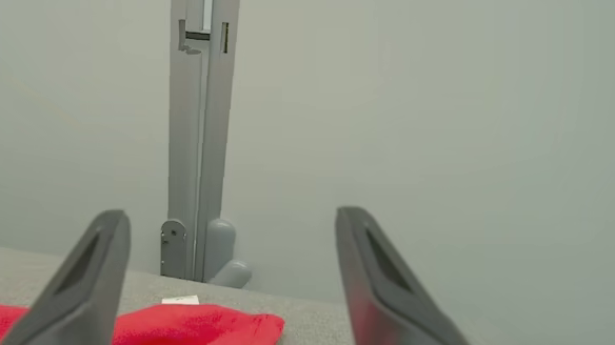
How much is the distance from the grey metal post at (205, 70) to the point at (515, 302)? Use a full sentence.
The estimated distance from the point at (515, 302) to the grey metal post at (205, 70) is 50.4 cm.

When you look at this photo, can you tell me which of the two, the point at (515, 302) or the grey metal post at (205, 70), is positioned farther away from the camera that took it? Use a full sentence.
Ranking the point at (515, 302) and the grey metal post at (205, 70) by depth, the farther comes out as the point at (515, 302).

Estimate depth: the point at (61, 223). Use a full sentence.
The point at (61, 223) sits 69.5 cm from the camera.

What's the distance to the point at (170, 64) from the camera position? Use a full sentence.
Measured from the camera, the point at (170, 64) is 60.1 cm away.

whats closer to the camera the point at (402, 306) or the point at (507, 170)
Use a full sentence.
Of the two, the point at (402, 306) and the point at (507, 170), the one nearest the camera is the point at (402, 306).

What depth does the camera see the point at (82, 174) at? Use a full sentence.
The point at (82, 174) lies at roughly 66.2 cm from the camera.

At what distance from the camera does the point at (337, 108) appear? Use a full sentence.
In this image, the depth of the point at (337, 108) is roughly 63.2 cm.

